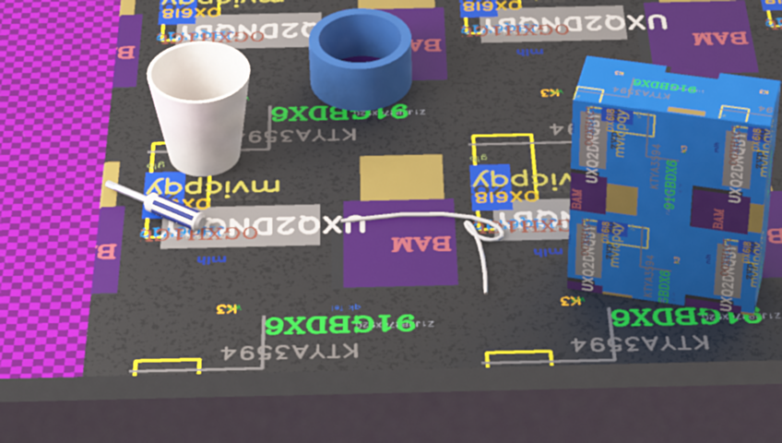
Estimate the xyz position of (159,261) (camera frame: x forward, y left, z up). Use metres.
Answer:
(2.355, 0.198, -0.034)

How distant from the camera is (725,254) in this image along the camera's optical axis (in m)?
2.253

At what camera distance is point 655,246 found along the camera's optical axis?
2.266 meters

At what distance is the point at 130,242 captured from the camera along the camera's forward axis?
2375mm

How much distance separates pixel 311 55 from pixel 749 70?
1.337 feet

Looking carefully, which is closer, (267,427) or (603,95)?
(267,427)

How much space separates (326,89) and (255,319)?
0.987 feet

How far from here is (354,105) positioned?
98.77 inches

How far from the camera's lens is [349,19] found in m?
2.549

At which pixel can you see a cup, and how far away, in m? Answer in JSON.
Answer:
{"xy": [201, 104], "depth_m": 2.376}

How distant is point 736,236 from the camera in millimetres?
2238

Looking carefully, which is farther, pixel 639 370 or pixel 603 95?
pixel 603 95

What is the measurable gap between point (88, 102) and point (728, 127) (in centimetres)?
163.6

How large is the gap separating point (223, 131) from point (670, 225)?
1.370 ft

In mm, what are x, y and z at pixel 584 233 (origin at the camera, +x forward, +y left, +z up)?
(2275, -160, -10)

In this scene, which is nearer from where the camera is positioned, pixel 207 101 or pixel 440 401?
pixel 440 401

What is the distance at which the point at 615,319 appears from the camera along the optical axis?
228.8 centimetres

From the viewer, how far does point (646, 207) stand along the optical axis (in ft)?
7.353
